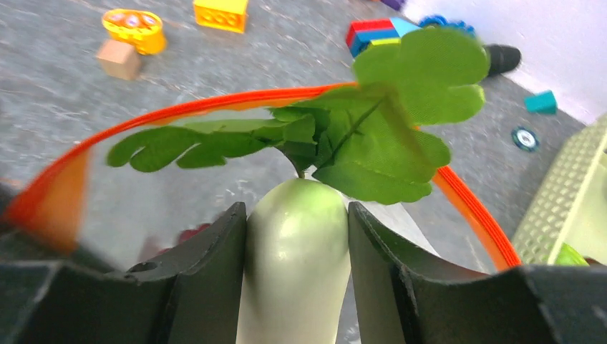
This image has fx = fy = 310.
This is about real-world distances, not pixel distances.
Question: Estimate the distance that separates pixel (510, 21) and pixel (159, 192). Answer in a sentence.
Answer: From pixel (510, 21) to pixel (159, 192) it is 541 mm.

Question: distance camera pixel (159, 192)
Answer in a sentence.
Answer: By my estimate, pixel (159, 192) is 321 mm from the camera.

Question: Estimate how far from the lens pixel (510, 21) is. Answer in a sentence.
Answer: In camera coordinates, pixel (510, 21) has a depth of 460 mm.

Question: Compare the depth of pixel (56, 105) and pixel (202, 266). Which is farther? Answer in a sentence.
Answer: Between pixel (56, 105) and pixel (202, 266), the object deeper in the scene is pixel (56, 105).

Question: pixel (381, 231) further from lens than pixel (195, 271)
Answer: yep

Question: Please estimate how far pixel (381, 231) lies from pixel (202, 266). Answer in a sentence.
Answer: A straight line from pixel (381, 231) to pixel (202, 266) would be 59 mm long.

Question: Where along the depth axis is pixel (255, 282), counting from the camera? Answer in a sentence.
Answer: Looking through the camera, pixel (255, 282) is about 123 mm away.

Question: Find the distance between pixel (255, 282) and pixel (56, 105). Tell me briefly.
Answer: Straight-line distance, pixel (255, 282) to pixel (56, 105): 356 mm.

